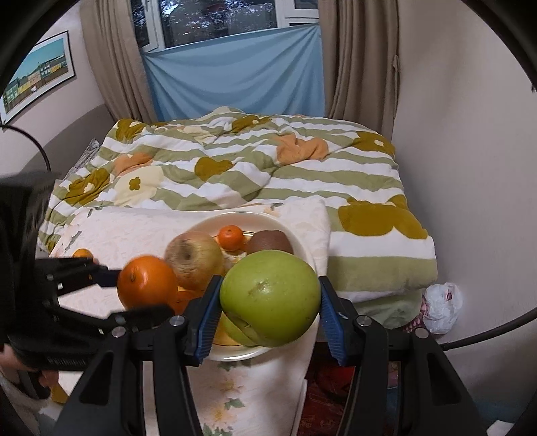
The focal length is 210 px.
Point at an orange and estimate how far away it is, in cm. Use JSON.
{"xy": [146, 282], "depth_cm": 13.5}
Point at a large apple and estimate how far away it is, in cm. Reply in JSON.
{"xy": [271, 292], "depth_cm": 8.5}
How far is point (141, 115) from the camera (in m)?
1.222
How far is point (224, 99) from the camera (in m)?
1.268
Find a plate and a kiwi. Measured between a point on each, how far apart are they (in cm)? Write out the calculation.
Plate: at (250, 221), depth ≈ 29.0 cm
Kiwi: at (265, 239), depth ≈ 24.4 cm
Difference across the image ≈ 3.2 cm
Depth difference = 29.0 - 24.4 = 4.6 cm
Total distance = √(difference across the image² + depth difference²) = √(3.2² + 4.6²) = 5.6 cm
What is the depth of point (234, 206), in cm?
61.0
